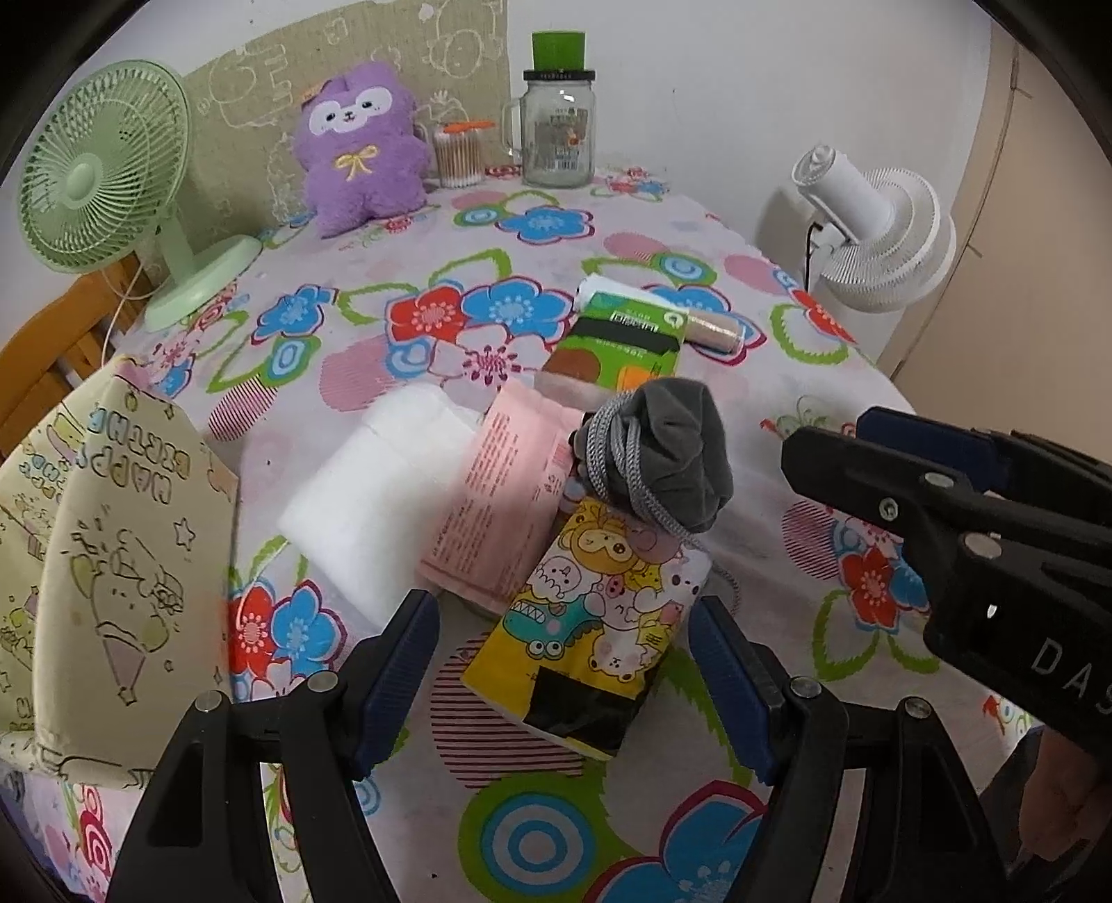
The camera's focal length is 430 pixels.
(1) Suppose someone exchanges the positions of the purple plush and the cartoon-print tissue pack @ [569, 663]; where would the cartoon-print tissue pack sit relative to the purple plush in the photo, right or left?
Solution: Left
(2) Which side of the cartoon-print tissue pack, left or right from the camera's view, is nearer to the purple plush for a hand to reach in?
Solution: Left
